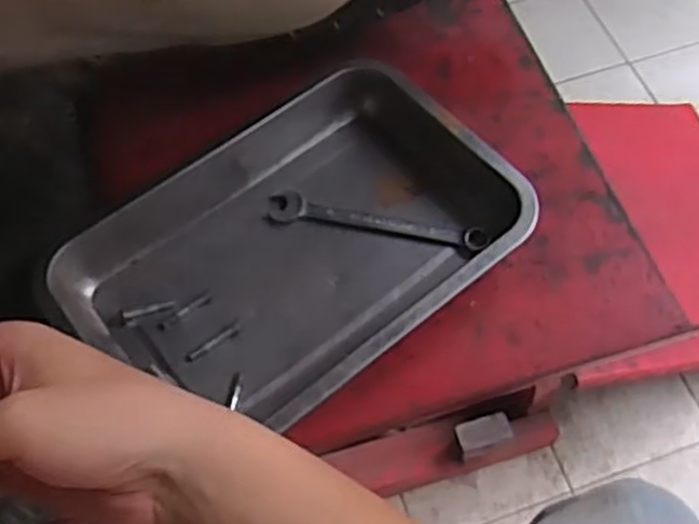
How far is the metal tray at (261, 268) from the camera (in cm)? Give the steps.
Endpoints: (138, 368), (455, 117)
Real size ≈ 28.7 cm
Size in pixels = √((455 - 138)² + (368 - 117)²) = 404 px
Focal length ≈ 800 px
Depth = focal length · real size / size in pixels = 800 · 28.7 / 404 = 56.8 cm
